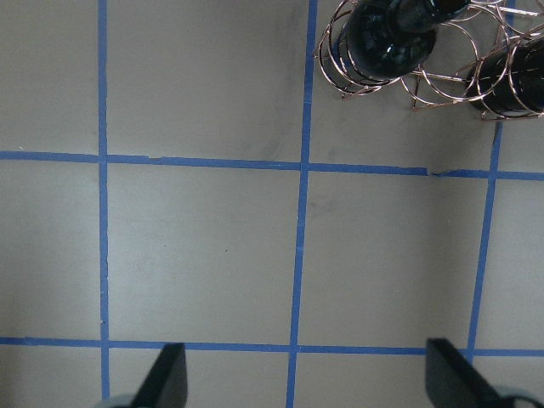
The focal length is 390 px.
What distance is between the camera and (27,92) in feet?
1.503

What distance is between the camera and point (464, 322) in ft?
1.703

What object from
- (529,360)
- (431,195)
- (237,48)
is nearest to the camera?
(237,48)

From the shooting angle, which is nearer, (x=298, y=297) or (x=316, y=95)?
(x=316, y=95)

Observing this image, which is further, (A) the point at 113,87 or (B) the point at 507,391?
(B) the point at 507,391

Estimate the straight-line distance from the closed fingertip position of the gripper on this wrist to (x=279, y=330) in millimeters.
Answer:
368

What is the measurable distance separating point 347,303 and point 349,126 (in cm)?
22.6

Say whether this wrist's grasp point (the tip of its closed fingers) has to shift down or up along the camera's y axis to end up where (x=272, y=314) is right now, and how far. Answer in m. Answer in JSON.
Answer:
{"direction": "down", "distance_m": 0.086}

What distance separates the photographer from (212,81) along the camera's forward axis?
18.26 inches

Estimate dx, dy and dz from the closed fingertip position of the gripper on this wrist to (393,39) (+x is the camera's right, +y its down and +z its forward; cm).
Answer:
(7.6, -18.1, 13.2)

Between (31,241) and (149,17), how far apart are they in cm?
30.7

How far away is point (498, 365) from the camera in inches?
20.84

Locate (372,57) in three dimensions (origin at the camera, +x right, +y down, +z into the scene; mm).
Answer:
(76, -114, 311)

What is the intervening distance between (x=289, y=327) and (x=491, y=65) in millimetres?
384

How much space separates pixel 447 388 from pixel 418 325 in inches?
16.73

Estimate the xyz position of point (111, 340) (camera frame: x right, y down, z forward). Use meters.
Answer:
(-0.213, 0.179, 0.506)

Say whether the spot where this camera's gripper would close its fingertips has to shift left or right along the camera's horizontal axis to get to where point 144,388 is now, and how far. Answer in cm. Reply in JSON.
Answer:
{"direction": "left", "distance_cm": 4.8}

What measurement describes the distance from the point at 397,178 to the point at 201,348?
333mm

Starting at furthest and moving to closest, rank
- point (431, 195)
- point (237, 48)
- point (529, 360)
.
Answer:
point (529, 360) → point (431, 195) → point (237, 48)

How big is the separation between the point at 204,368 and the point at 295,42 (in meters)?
0.427

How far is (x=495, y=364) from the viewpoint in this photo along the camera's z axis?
0.529 meters

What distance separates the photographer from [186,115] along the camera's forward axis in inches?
18.44

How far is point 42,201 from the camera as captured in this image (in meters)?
0.477

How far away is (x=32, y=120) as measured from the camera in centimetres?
46.3

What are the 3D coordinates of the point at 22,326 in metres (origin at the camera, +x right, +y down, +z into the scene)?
(-0.326, 0.160, 0.499)

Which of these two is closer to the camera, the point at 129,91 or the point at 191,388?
the point at 129,91

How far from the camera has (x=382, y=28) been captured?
29.3 cm
